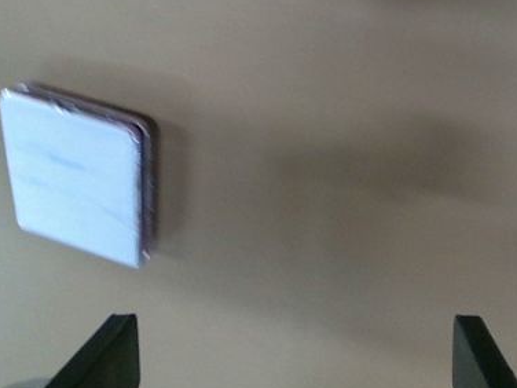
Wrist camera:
<question>how much sideways and how much vertical for the gripper to target the white-lavender phone at <80, 176>
Report lengths in cm. Number only. Positive means right and down.</question>
<answer>-11.5, -2.7</answer>
<question>Along the approach direction, how far is the white-lavender phone at <80, 176> past the fingertips? Report lengths in cm. Number only.</question>
<answer>10.5</answer>
